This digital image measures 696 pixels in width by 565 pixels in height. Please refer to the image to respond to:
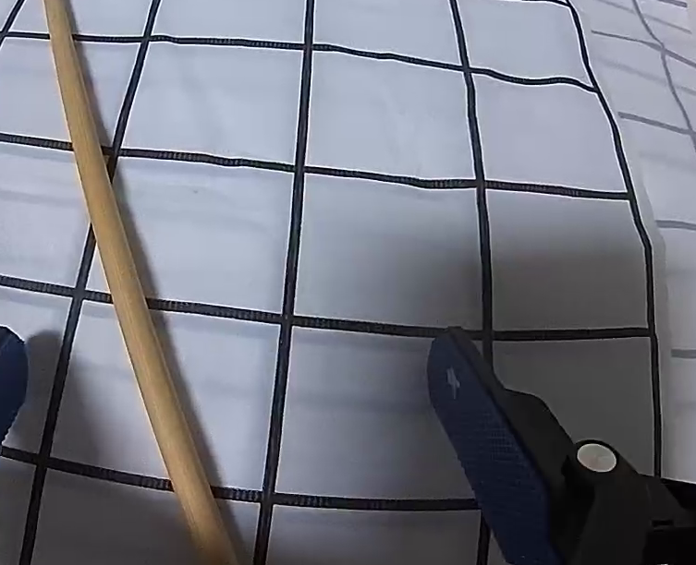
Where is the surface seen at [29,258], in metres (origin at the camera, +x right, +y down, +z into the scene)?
(-0.072, -0.004, 0.116)

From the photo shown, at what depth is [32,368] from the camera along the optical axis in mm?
108

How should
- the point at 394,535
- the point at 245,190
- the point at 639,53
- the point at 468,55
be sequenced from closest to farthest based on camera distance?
the point at 394,535
the point at 245,190
the point at 468,55
the point at 639,53

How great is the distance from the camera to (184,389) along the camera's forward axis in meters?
0.113

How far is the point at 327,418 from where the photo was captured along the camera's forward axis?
4.58 inches

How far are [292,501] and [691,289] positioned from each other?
0.123 metres

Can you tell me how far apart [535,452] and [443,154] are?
0.280ft

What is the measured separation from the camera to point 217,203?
129mm

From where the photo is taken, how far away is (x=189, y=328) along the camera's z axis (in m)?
0.118

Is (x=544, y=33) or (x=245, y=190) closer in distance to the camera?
(x=245, y=190)

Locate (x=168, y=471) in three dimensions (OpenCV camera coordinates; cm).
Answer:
(-3.4, 3.9, 10.6)

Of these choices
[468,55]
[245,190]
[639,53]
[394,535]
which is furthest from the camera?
[639,53]

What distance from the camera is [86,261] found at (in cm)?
11.9

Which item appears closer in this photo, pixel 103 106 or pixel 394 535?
pixel 394 535

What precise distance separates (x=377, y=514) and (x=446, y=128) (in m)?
0.096

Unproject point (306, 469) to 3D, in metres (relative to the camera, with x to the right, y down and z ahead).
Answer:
(-0.007, 0.038, 0.112)

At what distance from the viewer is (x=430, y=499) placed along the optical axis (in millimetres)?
113

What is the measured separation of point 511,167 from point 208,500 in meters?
0.108

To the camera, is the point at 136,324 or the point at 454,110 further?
the point at 454,110

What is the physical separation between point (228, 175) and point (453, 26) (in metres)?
0.087

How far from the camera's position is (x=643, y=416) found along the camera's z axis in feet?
0.412

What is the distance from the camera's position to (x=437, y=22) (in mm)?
162

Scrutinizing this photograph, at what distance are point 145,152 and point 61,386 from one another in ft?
0.199
